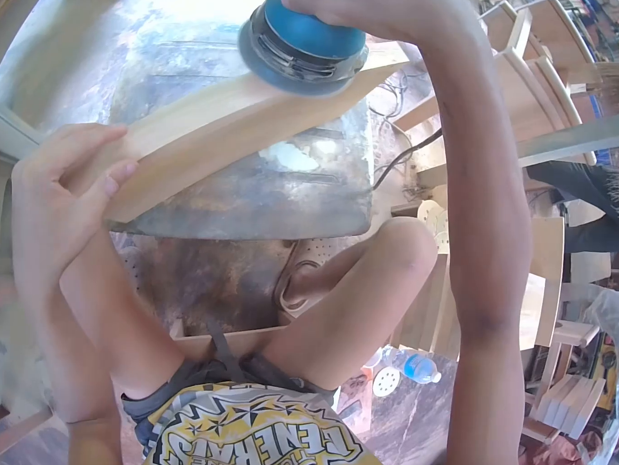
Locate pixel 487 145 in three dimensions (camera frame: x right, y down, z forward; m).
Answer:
(0.103, -0.051, 0.133)

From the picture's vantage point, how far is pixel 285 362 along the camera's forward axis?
1.439 ft

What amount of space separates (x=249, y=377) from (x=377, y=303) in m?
0.248

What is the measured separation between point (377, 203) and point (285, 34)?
0.767m

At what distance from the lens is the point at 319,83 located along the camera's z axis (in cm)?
23.2

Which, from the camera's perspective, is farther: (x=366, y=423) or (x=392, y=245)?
(x=366, y=423)

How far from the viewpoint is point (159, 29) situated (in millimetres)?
363

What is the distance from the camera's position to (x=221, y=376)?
0.399 meters

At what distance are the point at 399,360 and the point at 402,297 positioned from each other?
611mm

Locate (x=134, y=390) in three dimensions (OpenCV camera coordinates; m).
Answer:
(-0.274, 0.249, 0.326)

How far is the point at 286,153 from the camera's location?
436mm

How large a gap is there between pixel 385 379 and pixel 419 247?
72.8 centimetres

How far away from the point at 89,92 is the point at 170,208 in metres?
0.640

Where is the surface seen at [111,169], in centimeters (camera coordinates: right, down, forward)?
(-14.2, -4.7, 16.3)

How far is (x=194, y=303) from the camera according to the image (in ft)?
2.261

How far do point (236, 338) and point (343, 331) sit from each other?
10.03 inches

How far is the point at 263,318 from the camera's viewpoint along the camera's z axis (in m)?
0.746

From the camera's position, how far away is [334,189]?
461 millimetres

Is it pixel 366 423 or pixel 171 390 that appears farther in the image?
pixel 366 423

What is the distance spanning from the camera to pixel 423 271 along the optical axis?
0.362 m
